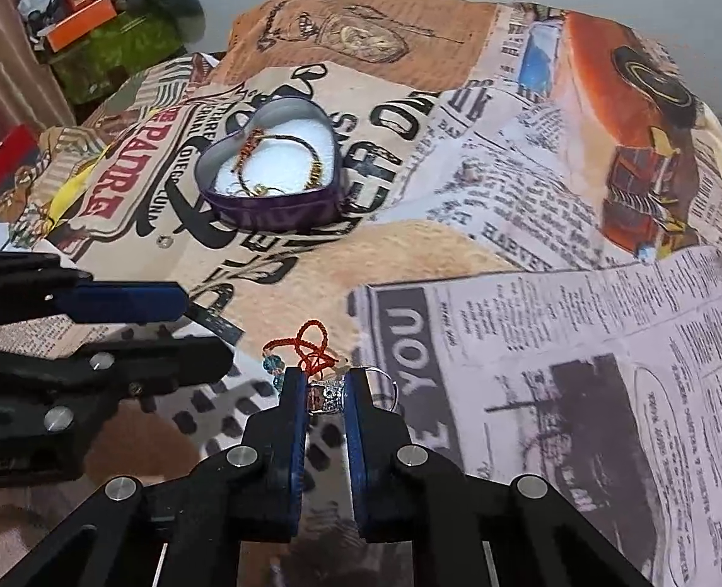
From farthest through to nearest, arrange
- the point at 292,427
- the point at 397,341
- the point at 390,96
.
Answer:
1. the point at 390,96
2. the point at 397,341
3. the point at 292,427

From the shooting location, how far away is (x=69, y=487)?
0.353 ft

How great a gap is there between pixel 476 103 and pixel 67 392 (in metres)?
0.358

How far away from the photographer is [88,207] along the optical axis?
258 mm

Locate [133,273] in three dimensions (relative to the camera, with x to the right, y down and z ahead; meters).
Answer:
(-0.150, -0.013, 0.227)

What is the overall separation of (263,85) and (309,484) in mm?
414

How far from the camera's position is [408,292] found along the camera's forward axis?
7.32 inches

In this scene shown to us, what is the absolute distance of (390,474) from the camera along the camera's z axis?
0.077m

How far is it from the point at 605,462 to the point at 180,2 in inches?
71.71

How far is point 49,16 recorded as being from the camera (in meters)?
0.902

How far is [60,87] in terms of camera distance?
1180 millimetres

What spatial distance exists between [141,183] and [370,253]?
216 mm

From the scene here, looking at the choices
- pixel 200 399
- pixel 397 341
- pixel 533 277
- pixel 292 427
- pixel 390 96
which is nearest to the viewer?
pixel 292 427

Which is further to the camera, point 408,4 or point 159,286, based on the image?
point 408,4

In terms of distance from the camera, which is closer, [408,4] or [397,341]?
[397,341]

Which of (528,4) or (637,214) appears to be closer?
(637,214)

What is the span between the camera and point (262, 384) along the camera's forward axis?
15.4cm

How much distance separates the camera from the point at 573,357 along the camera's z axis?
0.179 m

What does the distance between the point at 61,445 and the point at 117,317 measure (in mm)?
89

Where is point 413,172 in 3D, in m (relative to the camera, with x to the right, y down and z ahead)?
(0.038, -0.085, 0.267)

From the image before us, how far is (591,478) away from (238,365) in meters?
0.168

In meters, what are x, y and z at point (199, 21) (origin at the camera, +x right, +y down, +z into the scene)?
(-0.674, -1.199, 1.297)

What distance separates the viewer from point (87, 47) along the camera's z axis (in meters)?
0.982
